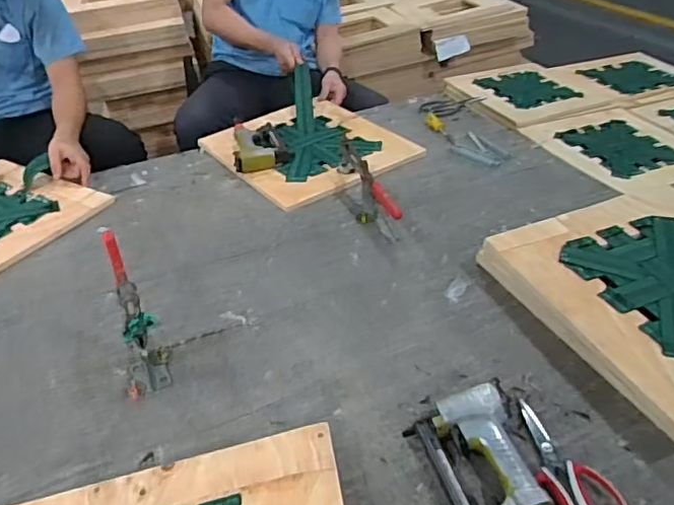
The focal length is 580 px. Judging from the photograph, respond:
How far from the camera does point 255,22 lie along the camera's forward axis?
178.7 cm

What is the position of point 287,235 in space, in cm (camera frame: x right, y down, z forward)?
(-9.8, -3.6, 114.9)

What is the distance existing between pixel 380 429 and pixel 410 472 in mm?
71

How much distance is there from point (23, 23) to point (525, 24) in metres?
1.930

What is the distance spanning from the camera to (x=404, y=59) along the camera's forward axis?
7.987 feet

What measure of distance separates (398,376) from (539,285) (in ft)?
0.851

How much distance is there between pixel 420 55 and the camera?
2.408 m

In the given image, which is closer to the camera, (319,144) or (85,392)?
(85,392)

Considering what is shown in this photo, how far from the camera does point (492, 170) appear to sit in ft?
4.336

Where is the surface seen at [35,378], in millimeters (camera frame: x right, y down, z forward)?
(-456, 188, 883)

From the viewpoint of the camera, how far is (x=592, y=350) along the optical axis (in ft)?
2.684

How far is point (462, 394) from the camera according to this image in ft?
2.540

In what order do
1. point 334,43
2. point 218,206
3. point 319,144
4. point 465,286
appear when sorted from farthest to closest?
point 334,43
point 319,144
point 218,206
point 465,286

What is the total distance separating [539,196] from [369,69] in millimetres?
1479

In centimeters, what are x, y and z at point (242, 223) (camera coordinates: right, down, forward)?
(-19.6, -6.2, 118.8)

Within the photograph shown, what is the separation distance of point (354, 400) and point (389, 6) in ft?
7.786

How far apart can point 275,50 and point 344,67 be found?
0.946 m

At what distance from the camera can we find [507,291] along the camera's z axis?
97.8 centimetres

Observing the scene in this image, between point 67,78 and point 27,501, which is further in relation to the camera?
point 67,78

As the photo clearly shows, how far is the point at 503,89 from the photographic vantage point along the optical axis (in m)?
2.026

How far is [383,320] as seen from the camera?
3.111 feet

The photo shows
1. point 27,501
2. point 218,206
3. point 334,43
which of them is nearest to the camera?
point 27,501
